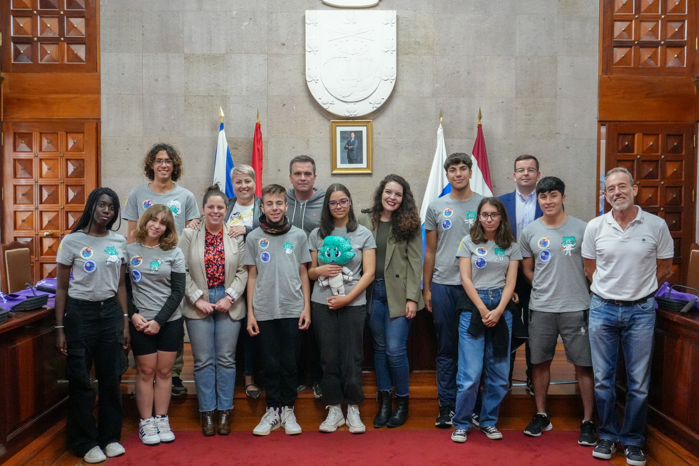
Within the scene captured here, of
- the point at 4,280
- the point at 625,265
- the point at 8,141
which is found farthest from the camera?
the point at 8,141

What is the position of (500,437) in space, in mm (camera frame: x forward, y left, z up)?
(3096, -942, -1274)

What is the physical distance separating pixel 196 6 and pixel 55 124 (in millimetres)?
1875

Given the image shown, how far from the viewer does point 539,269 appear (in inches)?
122

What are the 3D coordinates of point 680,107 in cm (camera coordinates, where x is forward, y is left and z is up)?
(514, -341, 130)

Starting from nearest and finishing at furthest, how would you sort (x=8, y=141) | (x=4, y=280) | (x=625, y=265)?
(x=625, y=265) < (x=4, y=280) < (x=8, y=141)

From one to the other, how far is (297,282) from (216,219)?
2.12 feet

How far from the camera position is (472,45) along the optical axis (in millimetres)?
5180

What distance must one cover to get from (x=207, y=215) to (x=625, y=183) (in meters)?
2.49

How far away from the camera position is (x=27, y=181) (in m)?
5.07

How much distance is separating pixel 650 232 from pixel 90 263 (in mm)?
3165

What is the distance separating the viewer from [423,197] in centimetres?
525

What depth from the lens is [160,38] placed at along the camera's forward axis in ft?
16.7

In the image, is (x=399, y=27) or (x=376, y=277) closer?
(x=376, y=277)

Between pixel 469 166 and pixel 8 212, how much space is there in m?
4.63

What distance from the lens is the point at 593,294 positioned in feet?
9.80

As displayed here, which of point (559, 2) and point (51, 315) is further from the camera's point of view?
point (559, 2)

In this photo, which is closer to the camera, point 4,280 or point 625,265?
point 625,265

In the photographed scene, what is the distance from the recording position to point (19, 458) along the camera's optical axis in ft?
8.85

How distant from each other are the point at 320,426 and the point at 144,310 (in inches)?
52.6

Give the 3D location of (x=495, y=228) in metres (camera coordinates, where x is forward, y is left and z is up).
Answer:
(3.07, -0.90, 0.03)

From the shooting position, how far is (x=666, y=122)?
16.9 ft

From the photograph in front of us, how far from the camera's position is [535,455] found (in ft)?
9.57
